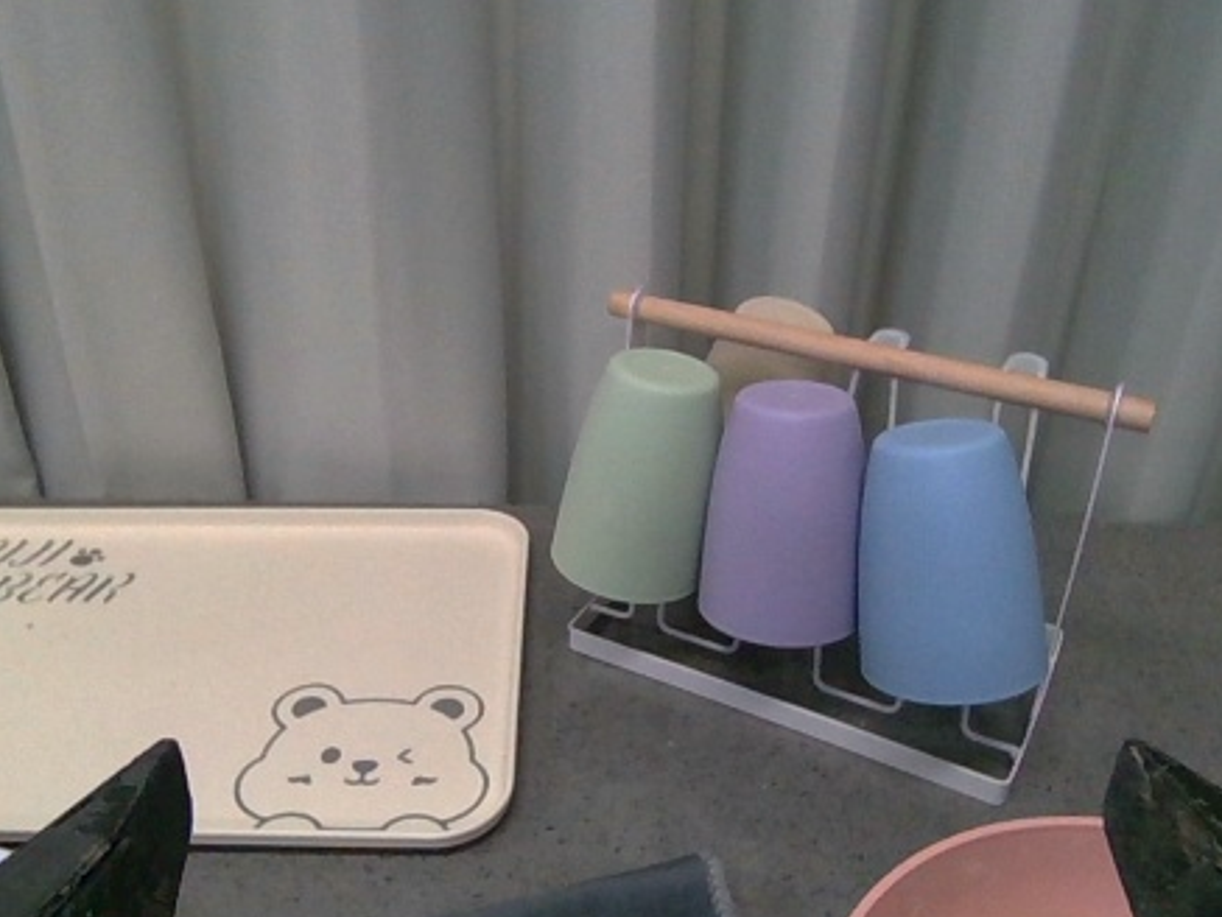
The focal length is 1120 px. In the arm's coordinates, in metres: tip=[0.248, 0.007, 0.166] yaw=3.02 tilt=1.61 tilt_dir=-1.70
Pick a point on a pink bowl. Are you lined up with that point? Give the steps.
Pink bowl: at (1010, 898)
Where the gripper would land if lowered straight down: below the image
Offset right in the image ≈ 0.138 m
Offset up in the image ≈ 0.180 m
Image right, in the arm's axes = (cos(yaw), sin(yaw)) = (cos(3.02), sin(3.02)) = (-0.993, 0.121)
Image up, in the arm's axes = (-sin(yaw), cos(yaw)) = (-0.121, -0.993)
Move = offset right × image right + offset up × image up = 0.138 × (-0.993, 0.121) + 0.180 × (-0.121, -0.993) = (-0.159, -0.162) m
New position = tip + move = (0.248, 0.007) + (-0.159, -0.162) = (0.089, -0.155) m
Distance to move = √((-0.159)² + (-0.162)²) = 0.227 m
Lined up (within 0.02 m)? 0.227 ≥ 0.02, so no
